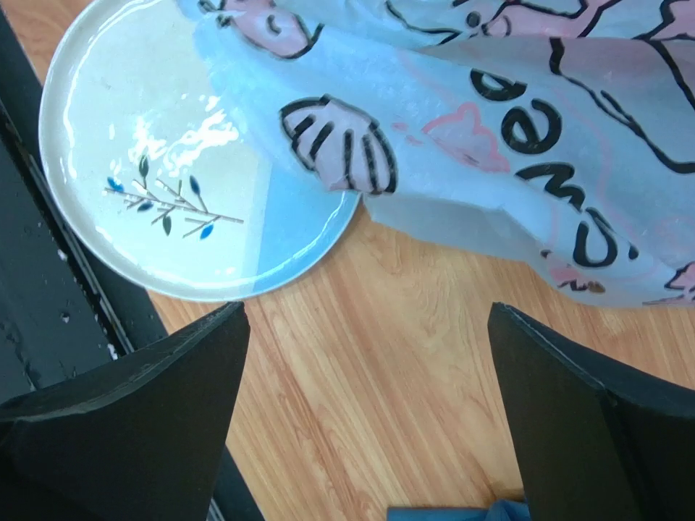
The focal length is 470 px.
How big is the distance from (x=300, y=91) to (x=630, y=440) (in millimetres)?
148

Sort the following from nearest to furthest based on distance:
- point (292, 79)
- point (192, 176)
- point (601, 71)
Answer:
point (292, 79), point (601, 71), point (192, 176)

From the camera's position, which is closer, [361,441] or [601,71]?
[601,71]

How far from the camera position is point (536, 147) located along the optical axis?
188 millimetres

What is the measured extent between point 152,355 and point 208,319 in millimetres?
28

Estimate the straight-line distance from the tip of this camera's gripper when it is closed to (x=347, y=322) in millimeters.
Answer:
182

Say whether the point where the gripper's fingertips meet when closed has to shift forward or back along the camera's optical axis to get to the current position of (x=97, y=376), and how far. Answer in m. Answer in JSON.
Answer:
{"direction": "back", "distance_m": 0.059}

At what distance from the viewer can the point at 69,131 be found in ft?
1.010

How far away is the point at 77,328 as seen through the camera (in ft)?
1.094

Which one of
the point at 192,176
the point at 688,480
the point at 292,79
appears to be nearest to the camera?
the point at 688,480

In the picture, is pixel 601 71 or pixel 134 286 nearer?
pixel 601 71

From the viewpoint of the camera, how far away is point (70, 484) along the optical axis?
0.065 meters

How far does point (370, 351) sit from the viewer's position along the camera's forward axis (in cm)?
33.2

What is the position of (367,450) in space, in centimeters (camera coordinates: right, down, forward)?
(1.5, 14.0, 34.3)

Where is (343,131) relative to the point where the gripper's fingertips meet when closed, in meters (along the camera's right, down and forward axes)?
(-0.008, -0.063, 0.018)

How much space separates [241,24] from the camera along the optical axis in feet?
0.608

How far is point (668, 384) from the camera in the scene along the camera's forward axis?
8.1cm

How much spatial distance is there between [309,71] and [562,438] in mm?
151

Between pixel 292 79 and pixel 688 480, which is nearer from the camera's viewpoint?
pixel 688 480

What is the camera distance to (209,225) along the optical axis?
1.035 ft

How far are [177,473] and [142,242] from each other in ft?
0.815

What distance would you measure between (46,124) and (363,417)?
28.7 centimetres

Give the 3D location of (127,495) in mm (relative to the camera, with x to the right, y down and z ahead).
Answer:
(-37, 39, 79)

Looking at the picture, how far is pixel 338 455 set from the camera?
344 mm

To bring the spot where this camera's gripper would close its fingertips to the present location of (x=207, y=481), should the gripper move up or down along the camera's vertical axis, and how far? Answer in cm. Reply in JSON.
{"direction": "down", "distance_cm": 3.8}

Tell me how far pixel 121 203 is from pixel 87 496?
0.914 ft

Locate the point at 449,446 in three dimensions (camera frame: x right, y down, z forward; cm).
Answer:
(7.6, 13.8, 34.1)
